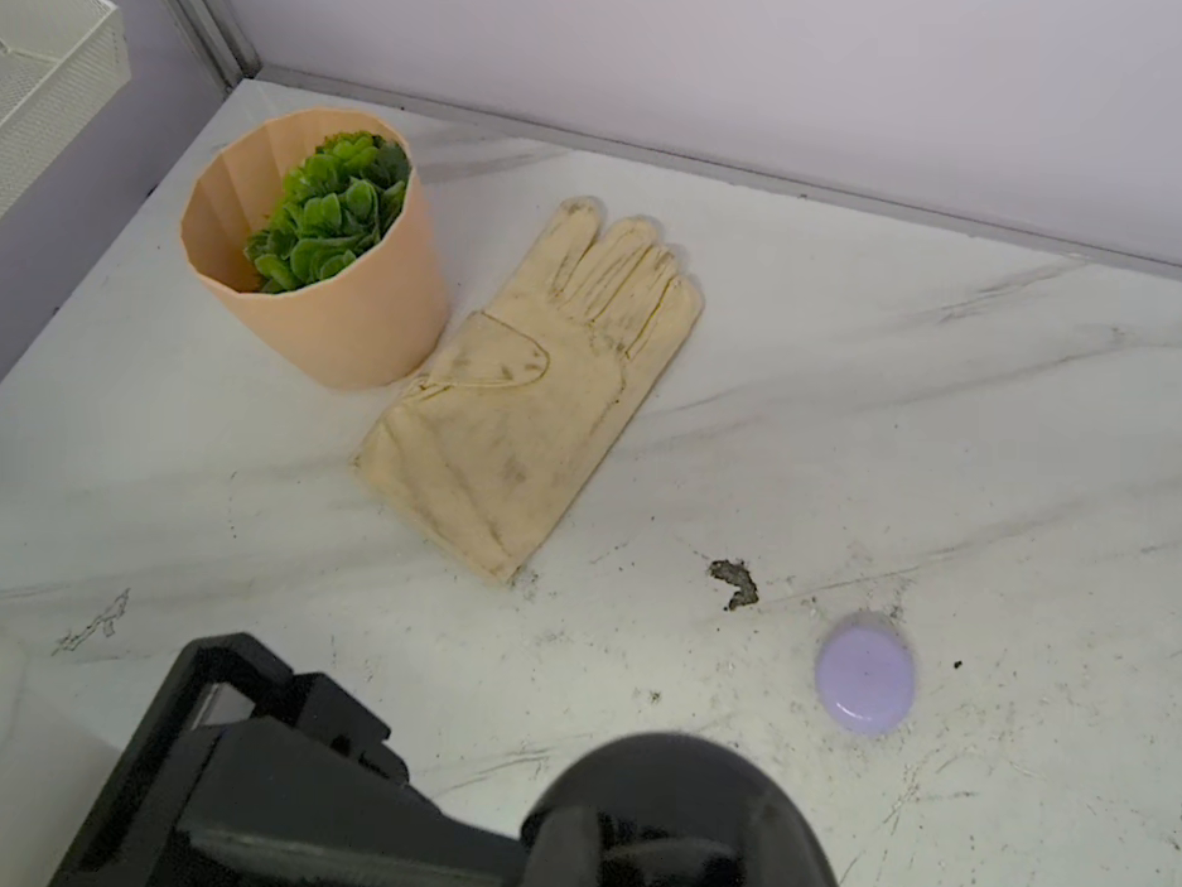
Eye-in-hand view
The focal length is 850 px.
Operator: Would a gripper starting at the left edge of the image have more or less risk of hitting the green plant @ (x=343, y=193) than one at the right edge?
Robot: more
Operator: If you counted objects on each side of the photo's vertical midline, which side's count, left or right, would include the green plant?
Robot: left
